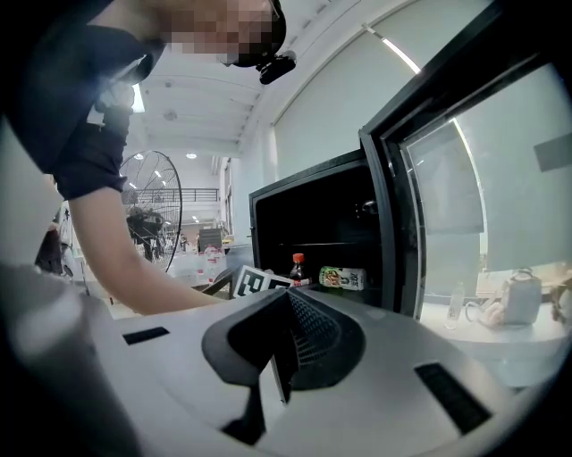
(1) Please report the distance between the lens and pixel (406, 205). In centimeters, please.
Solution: 12.9
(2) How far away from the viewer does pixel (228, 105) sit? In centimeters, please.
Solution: 171.2
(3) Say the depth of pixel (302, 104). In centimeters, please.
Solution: 131.2
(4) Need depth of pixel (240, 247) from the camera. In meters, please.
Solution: 1.490
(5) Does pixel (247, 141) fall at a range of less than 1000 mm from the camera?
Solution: No.
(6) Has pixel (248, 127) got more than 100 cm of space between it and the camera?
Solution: Yes.
